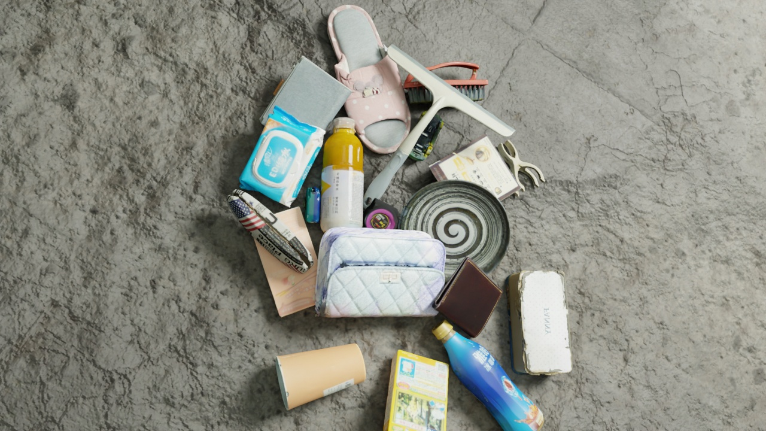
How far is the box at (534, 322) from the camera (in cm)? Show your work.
Opposite edges: (535, 270), (542, 375)
Physical span parallel to the image plane ≈ 17.3 cm
Span in the image = √((542 − 535)² + (375 − 270)²) = 105 px
Focal length ≈ 550 px
Depth = focal length × physical span / span in the image = 550 × 17.3 / 105 = 90.6 cm
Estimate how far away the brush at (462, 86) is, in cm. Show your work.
Opposite edges: (403, 83), (487, 80)
Physical span parallel to the image plane ≈ 14.4 cm
Span in the image = √((487 − 403)² + (83 − 80)²) = 84 px
Depth = focal length × physical span / span in the image = 550 × 14.4 / 84 = 94.3 cm
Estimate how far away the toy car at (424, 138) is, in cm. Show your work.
Opposite edges: (439, 115), (414, 160)
Physical span parallel to the image plane ≈ 8.9 cm
Span in the image = √((439 − 414)² + (160 − 115)²) = 51 px
Depth = focal length × physical span / span in the image = 550 × 8.9 / 51 = 96.0 cm
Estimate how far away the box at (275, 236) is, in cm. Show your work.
Opposite edges: (230, 194), (308, 269)
Physical span parallel to the image plane ≈ 16.3 cm
Span in the image = √((308 − 230)² + (269 − 194)²) = 108 px
Depth = focal length × physical span / span in the image = 550 × 16.3 / 108 = 83.0 cm
